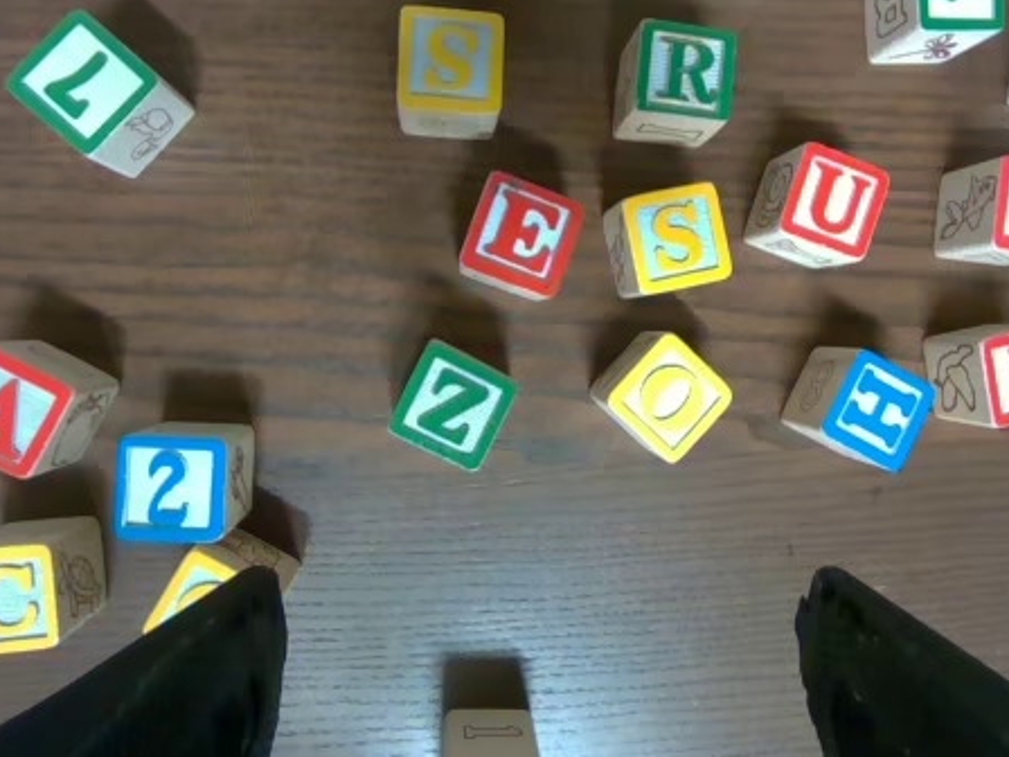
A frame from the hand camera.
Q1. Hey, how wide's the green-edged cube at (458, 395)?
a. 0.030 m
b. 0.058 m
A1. a.

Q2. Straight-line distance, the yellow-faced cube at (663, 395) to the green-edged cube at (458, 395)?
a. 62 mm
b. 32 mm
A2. a.

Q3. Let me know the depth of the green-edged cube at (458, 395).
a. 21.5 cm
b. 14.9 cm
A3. a.

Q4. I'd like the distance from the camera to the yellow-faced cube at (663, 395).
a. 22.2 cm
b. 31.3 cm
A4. a.

